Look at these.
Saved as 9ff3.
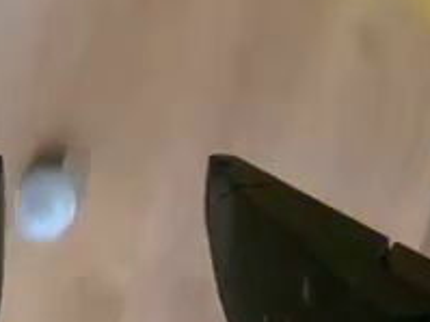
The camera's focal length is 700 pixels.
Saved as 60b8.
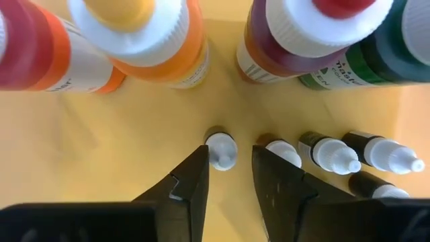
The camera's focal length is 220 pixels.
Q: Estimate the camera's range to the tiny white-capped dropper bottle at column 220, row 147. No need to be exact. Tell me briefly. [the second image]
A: Looks like 12 cm.
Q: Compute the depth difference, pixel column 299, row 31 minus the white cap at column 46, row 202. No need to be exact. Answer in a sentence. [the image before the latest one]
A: I'd say 4 cm.
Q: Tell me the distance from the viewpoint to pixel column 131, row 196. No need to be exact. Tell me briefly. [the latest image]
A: Close to 16 cm.
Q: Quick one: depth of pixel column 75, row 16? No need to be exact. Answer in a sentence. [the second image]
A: It's 5 cm away.
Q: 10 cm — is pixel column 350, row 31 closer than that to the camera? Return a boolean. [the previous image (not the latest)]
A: false
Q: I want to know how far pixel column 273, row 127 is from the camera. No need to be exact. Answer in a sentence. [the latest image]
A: It's about 15 cm away.
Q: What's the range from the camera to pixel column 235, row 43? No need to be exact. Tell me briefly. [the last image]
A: Estimated at 14 cm.
